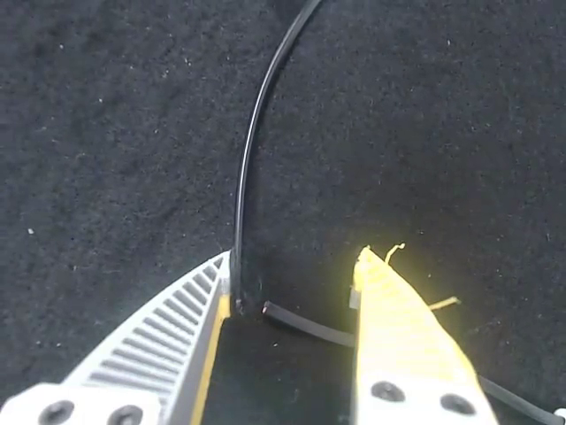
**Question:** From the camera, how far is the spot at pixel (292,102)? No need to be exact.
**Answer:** 16 cm

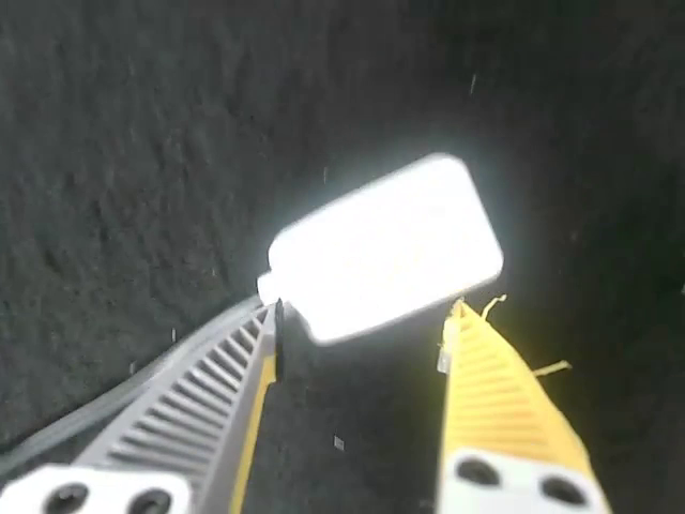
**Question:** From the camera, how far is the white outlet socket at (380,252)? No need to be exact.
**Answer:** 11 cm

